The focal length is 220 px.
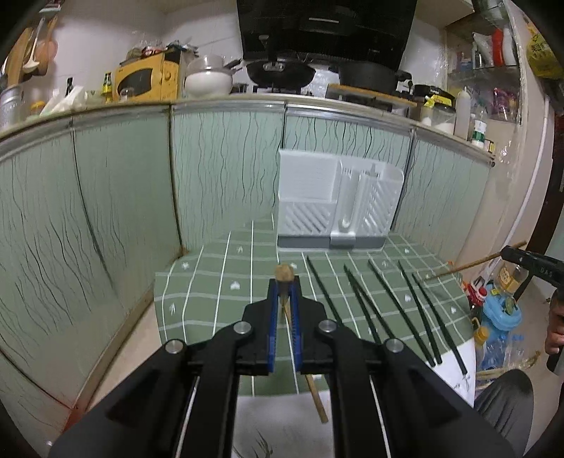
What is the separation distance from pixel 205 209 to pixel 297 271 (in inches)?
24.47

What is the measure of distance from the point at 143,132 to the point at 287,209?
59.6cm

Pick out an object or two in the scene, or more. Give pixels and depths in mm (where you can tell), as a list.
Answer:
- wooden chopstick (283, 273)
- black chopsticks (398, 307): 307 mm
- upright white holder (334, 200): 380 mm

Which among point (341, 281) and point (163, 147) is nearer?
point (341, 281)

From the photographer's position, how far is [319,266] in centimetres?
38.7

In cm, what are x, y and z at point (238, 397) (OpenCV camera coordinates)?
(-4.6, 17.4, 17.9)

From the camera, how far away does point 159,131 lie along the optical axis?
0.647 metres

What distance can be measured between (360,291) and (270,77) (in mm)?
885

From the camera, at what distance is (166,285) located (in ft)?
1.022

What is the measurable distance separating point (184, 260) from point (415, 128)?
2.572ft

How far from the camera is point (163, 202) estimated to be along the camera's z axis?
2.578ft

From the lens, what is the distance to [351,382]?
0.051 meters

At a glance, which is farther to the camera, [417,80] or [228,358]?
[417,80]

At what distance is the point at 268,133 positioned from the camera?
0.679 metres

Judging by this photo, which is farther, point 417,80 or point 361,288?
point 417,80

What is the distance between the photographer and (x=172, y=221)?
878 mm

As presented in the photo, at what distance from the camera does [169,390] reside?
47 millimetres

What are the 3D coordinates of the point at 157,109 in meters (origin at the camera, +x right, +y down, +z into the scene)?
(-0.448, -0.448, 0.595)
